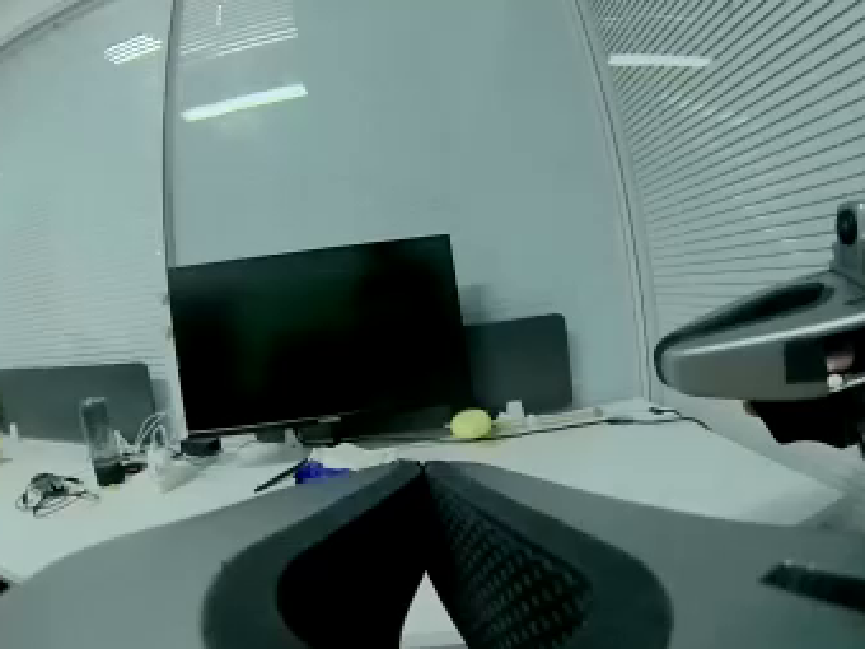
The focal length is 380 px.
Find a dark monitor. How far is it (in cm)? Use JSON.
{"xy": [354, 337], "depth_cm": 78.5}
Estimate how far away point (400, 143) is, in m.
0.995
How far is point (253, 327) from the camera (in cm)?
75.2
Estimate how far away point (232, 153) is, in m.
1.009
